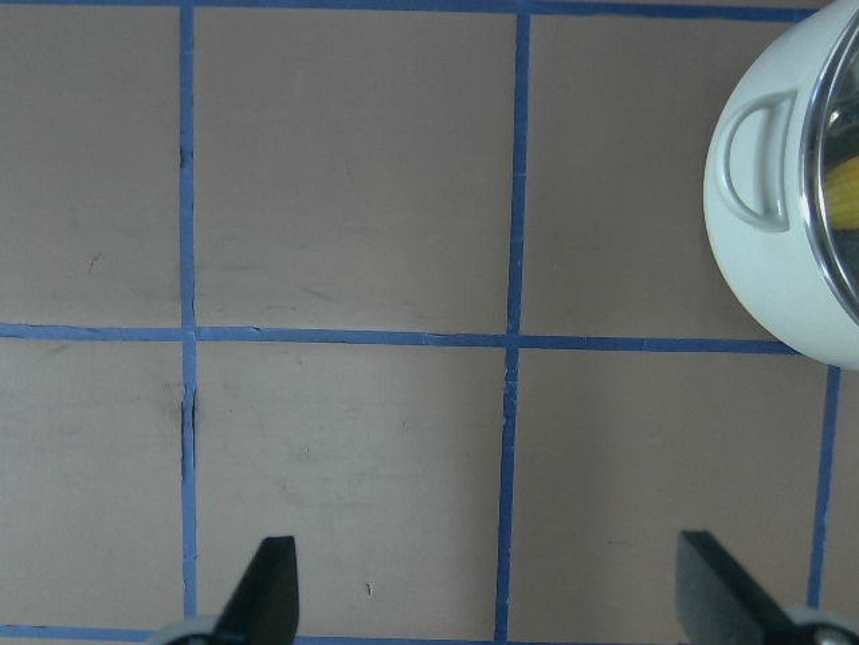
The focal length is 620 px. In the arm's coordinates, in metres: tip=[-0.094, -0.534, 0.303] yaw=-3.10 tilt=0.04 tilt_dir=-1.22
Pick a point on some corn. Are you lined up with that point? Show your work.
Corn: at (839, 202)
Going straight down, the gripper lands at: (454, 373)
Gap right in the image ≈ 0.232 m
Gap up in the image ≈ 0.114 m
Image right, in the arm's axes = (cos(yaw), sin(yaw)) = (cos(-3.10), sin(-3.10)) = (-0.999, -0.042)
Image up, in the arm's axes = (-sin(yaw), cos(yaw)) = (0.042, -0.999)
Move = gap right * image right + gap up * image up = 0.232 * (-0.999, -0.042) + 0.114 * (0.042, -0.999) = (-0.227, -0.124) m
New position = tip + move = (-0.094, -0.534) + (-0.227, -0.124) = (-0.321, -0.658) m
Length of the move = sqrt((-0.227)^2 + (-0.124)^2) = 0.259 m
Lined up (within 0.02 m)? 0.259 >= 0.02, so no
